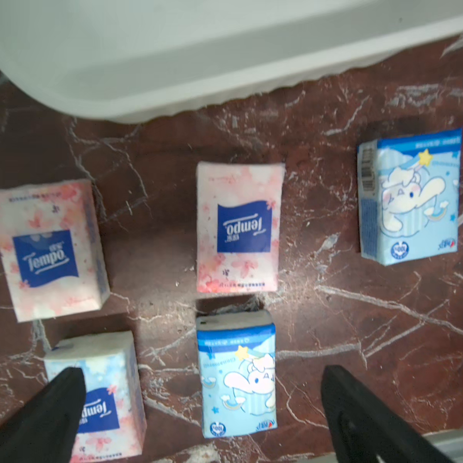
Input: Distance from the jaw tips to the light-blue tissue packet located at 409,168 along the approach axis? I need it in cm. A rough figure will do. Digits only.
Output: 9
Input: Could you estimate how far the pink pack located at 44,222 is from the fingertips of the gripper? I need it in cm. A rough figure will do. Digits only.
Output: 12
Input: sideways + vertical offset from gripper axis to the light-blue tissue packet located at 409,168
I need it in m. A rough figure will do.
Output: 0.12 to the right, 0.05 up
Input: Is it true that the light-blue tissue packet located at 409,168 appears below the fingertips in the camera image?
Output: no
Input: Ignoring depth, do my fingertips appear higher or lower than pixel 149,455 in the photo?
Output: higher
